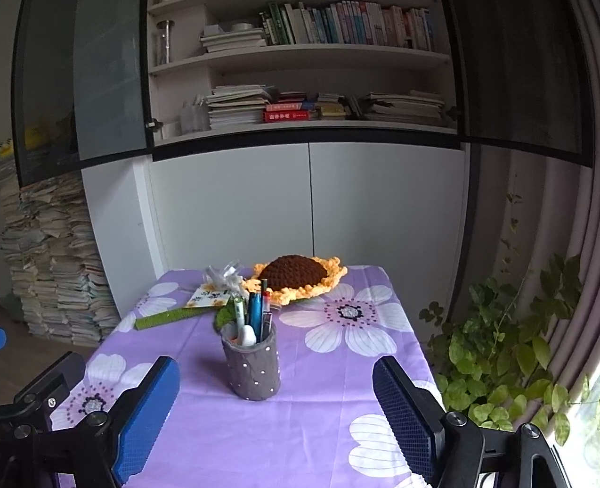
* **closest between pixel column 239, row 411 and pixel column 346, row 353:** Pixel column 239, row 411
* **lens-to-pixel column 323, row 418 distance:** 12.6 in
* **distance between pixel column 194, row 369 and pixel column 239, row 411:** 4.6 in
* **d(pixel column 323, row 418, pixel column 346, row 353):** 5.3 in
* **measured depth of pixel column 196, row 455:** 10.2 in
